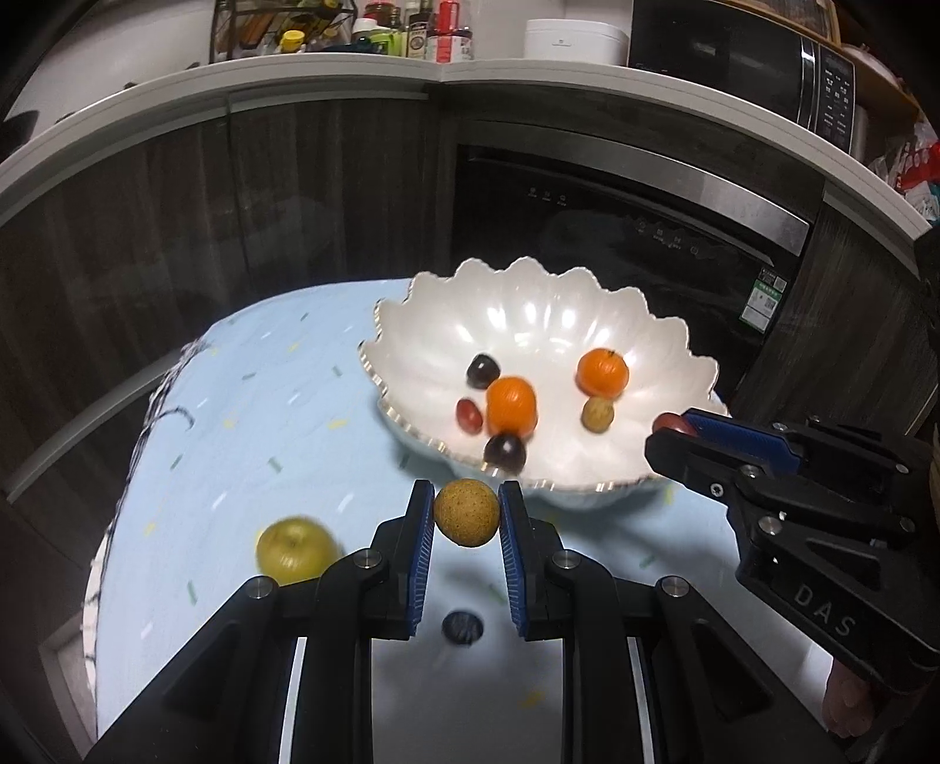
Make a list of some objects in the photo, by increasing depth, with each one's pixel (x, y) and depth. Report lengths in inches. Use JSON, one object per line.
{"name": "dark purple fruit", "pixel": [506, 451], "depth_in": 9.1}
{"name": "dark purple fruit", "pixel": [483, 369], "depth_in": 11.5}
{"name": "white scalloped bowl", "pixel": [537, 324], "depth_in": 14.2}
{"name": "black built-in oven", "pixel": [729, 283], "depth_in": 14.6}

